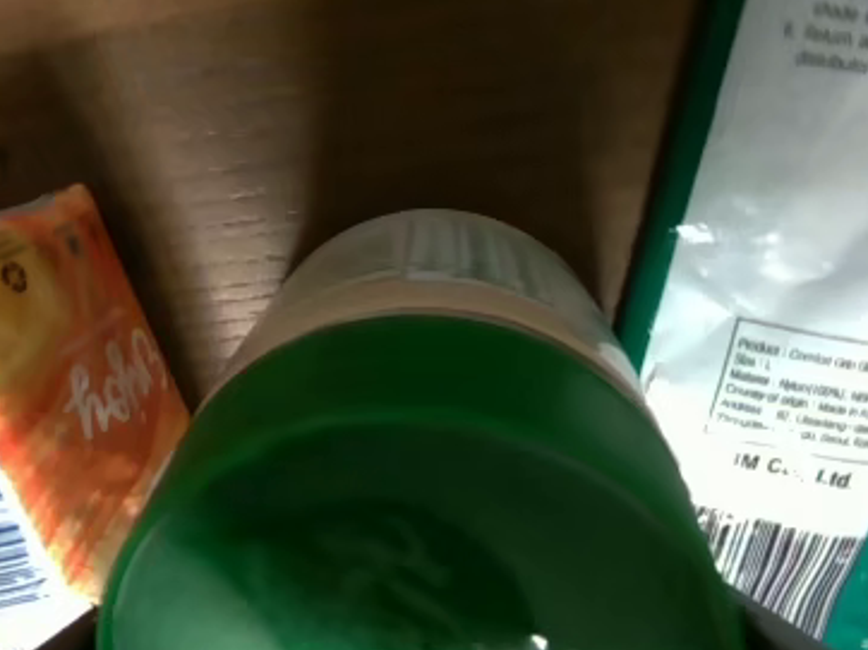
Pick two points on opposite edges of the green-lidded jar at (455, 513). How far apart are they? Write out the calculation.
Actual size ≈ 5.1 cm
Endpoints: (145, 513), (691, 513)
Size in the image = 691 - 145 = 546 px
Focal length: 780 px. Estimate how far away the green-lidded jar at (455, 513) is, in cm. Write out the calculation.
Depth = focal length · actual size / size in the image = 780 · 5.1 / 546 = 7.3 cm
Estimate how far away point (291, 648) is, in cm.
7.6
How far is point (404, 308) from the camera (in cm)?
8.6
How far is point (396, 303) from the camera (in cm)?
8.8
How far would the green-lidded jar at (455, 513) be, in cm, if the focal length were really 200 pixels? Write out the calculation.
Depth = focal length · actual size / size in the image = 200 · 5.1 / 546 = 1.9 cm
